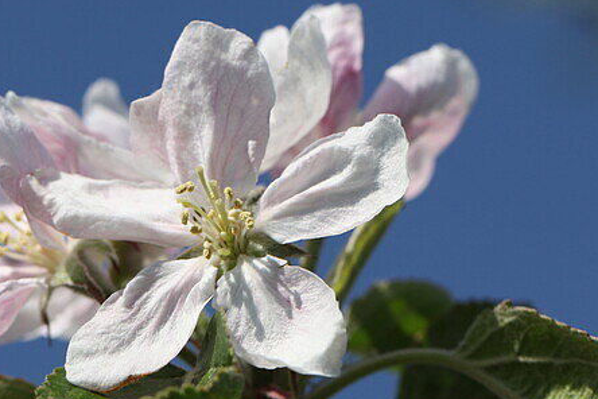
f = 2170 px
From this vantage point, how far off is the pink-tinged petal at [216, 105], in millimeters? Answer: 238 mm
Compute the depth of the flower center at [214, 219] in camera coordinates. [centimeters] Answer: 24.2 cm
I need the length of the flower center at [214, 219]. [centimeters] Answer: 1.1 cm
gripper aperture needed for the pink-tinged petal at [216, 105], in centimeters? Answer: 1.3 cm
